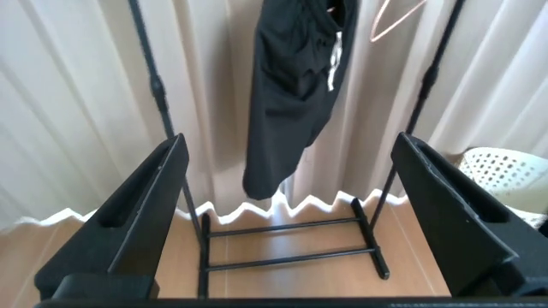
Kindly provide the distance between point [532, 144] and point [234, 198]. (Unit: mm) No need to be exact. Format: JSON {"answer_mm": 1386}
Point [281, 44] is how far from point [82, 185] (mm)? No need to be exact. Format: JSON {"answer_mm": 1158}
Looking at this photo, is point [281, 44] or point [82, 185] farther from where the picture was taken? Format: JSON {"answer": "point [82, 185]"}
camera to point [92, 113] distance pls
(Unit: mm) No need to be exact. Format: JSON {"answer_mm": 970}
